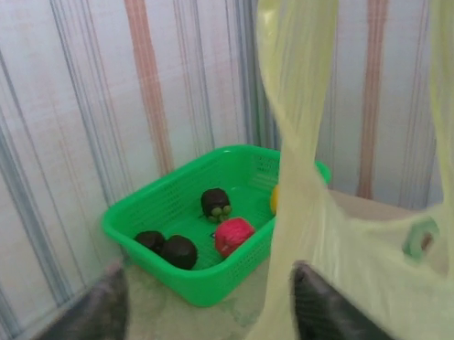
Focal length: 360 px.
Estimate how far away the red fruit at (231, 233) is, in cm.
59.1
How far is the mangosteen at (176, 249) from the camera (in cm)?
57.0
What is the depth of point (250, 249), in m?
0.492
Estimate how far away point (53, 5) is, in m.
0.492
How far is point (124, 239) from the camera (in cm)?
53.7
